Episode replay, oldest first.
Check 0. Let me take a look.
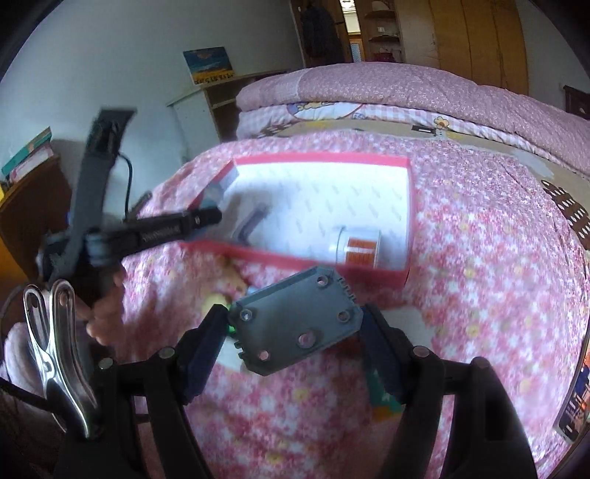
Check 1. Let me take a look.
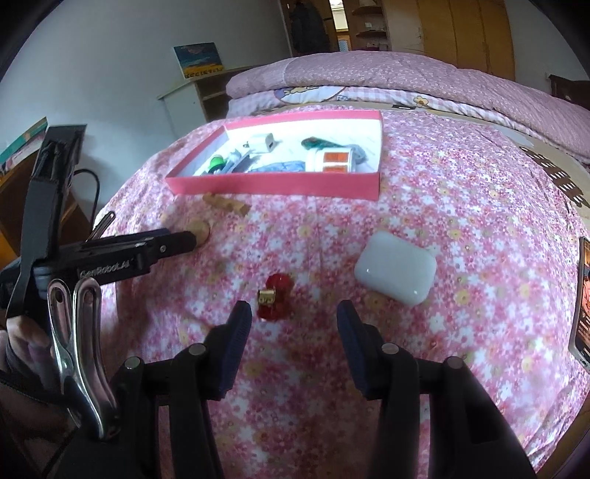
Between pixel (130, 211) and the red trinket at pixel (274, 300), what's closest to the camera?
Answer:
the red trinket at pixel (274, 300)
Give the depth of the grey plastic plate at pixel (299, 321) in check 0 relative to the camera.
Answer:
approx. 4.4 inches
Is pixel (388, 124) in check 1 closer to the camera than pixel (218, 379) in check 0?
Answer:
no
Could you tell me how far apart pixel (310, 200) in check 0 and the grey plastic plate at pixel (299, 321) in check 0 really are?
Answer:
approx. 7.8 inches
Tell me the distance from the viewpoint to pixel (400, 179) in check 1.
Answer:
approx. 8.4 inches
